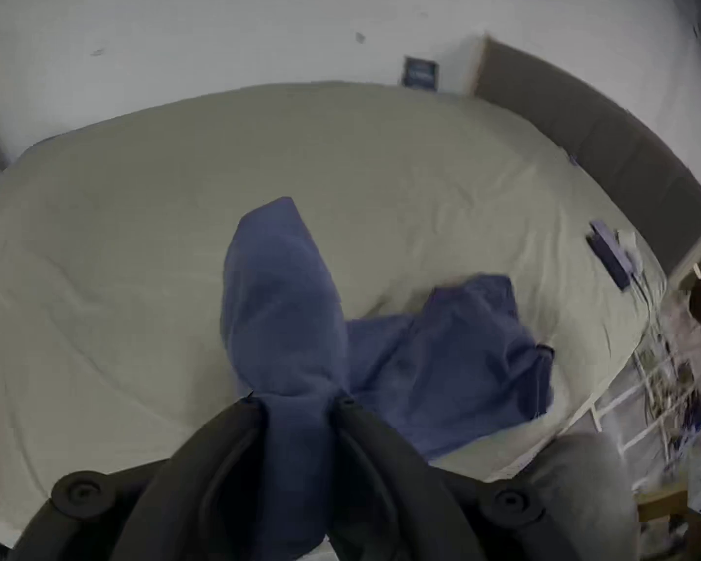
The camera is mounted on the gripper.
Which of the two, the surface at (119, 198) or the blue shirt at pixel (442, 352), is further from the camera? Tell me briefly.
The surface at (119, 198) is further.
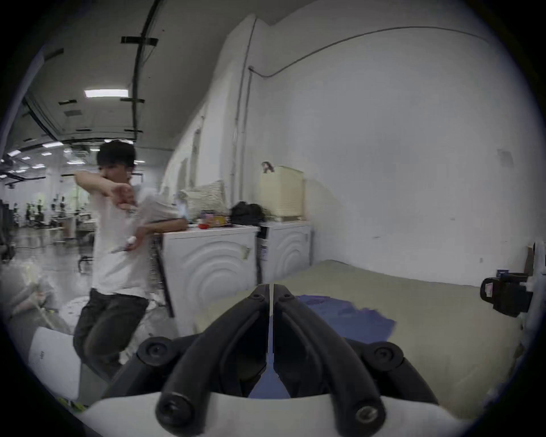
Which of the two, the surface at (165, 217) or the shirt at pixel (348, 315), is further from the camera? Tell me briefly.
The surface at (165, 217) is further.
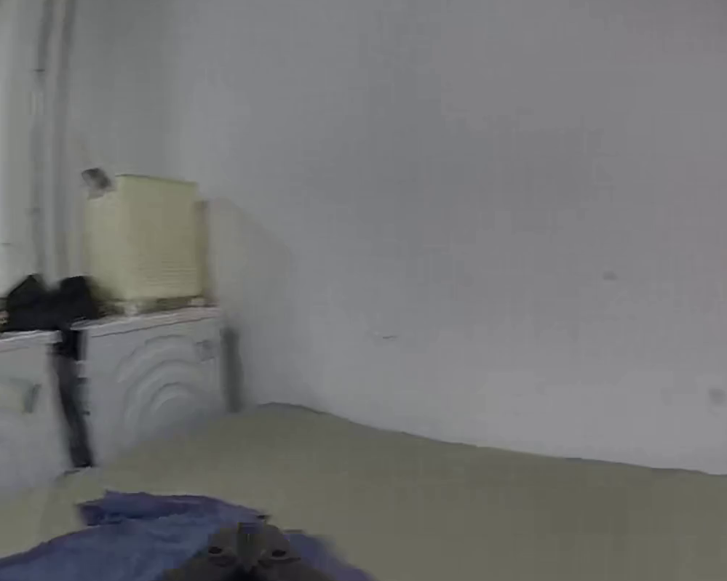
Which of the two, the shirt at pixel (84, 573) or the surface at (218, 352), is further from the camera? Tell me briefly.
The surface at (218, 352) is further.
